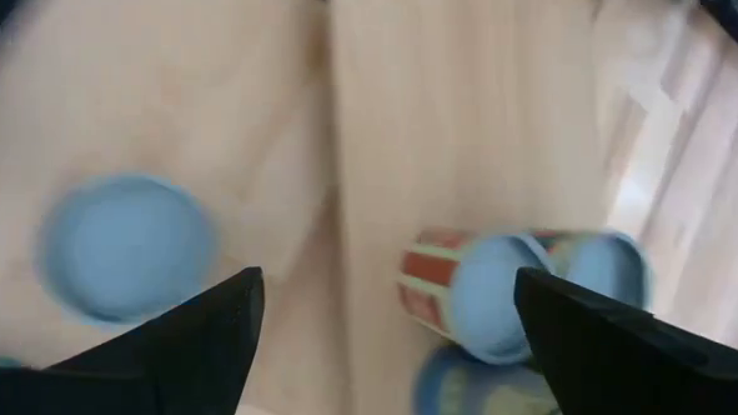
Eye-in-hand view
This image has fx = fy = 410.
Could you tell me how far apart point (545, 359) and point (34, 13) really are?
Answer:
0.290 m
In terms of distance to the camera, which is greater: point (371, 211) or point (526, 66)?
Answer:
Point (526, 66)
Tell me the distance from the camera to point (34, 13).
Answer:
0.215 m
At what distance from the camera does point (545, 359) appear?
Answer:
0.094 m
Range to point (10, 330)?
Answer:
0.208 m
Give me the depth of point (194, 178).
Answer:
0.242 m
What's the range from the camera to point (51, 96)?
Answer:
0.217 m
